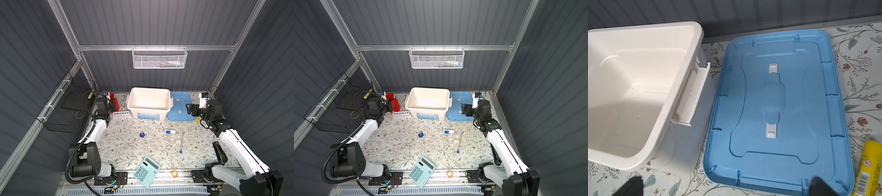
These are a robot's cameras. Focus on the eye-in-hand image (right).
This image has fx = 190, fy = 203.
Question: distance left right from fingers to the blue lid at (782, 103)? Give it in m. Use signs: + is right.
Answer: 0.118

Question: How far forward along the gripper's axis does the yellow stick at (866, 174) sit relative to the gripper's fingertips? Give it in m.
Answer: 0.118

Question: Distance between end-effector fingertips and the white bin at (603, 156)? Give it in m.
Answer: 0.206

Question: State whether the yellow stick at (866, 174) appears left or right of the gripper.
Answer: right

